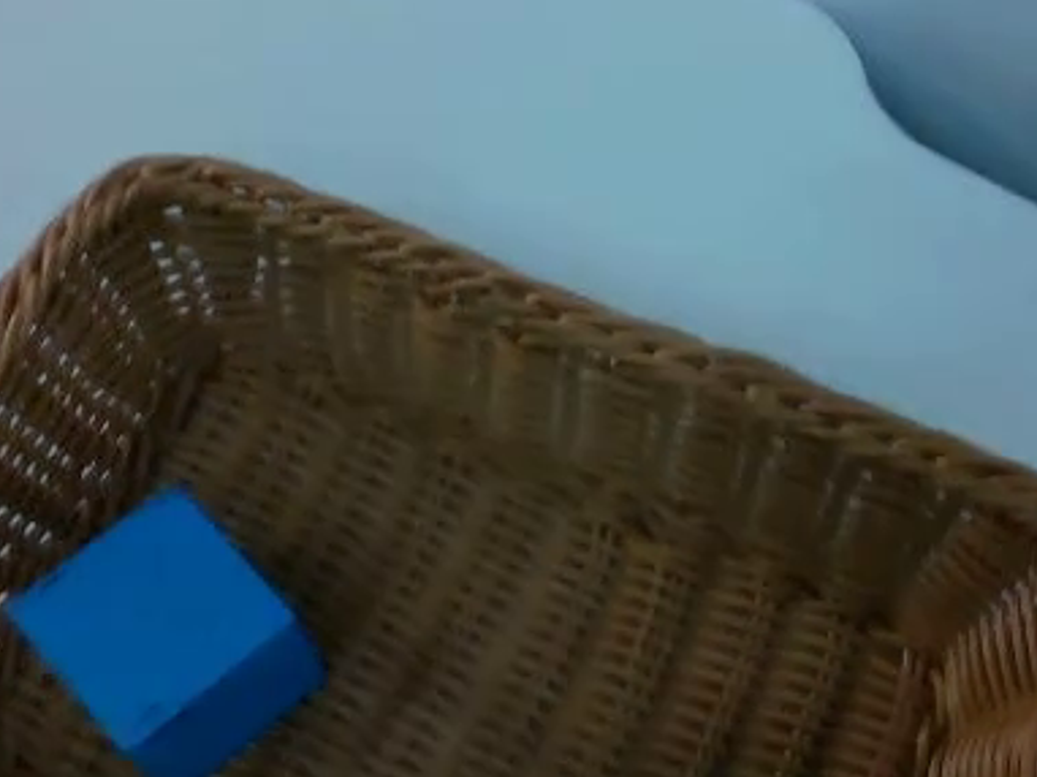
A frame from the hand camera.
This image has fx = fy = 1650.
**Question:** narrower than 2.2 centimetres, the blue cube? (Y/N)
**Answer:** N

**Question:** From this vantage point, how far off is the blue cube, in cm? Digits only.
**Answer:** 39.1

